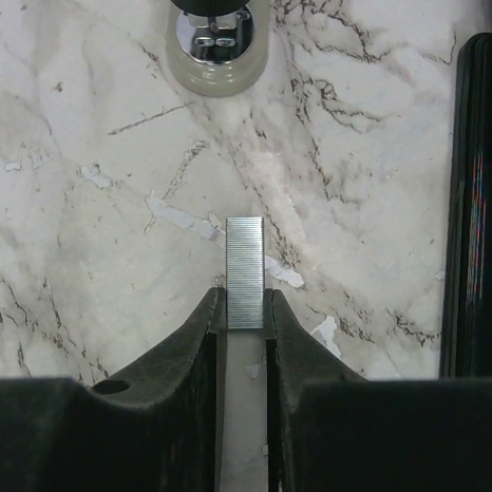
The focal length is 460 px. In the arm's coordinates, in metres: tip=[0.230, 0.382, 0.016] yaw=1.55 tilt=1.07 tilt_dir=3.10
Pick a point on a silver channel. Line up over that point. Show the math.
Silver channel: pixel (245, 285)
Going straight down, the gripper lands at: (249, 300)
Offset right in the image ≈ -0.001 m
Offset up in the image ≈ 0.005 m
Image right, in the arm's axes = (cos(yaw), sin(yaw)) = (cos(1.55), sin(1.55)) = (0.021, 1.000)
Image up, in the arm's axes = (-sin(yaw), cos(yaw)) = (-1.000, 0.021)
Move = offset right × image right + offset up × image up = -0.001 × (0.021, 1.000) + 0.005 × (-1.000, 0.021) = (-0.005, -0.001) m
New position = tip + move = (0.230, 0.382) + (-0.005, -0.001) = (0.225, 0.381) m
Length of the move = √((-0.005)² + (-0.001)²) = 0.005 m
Already lined up (within 0.02 m)? 0.005 < 0.02, so yes
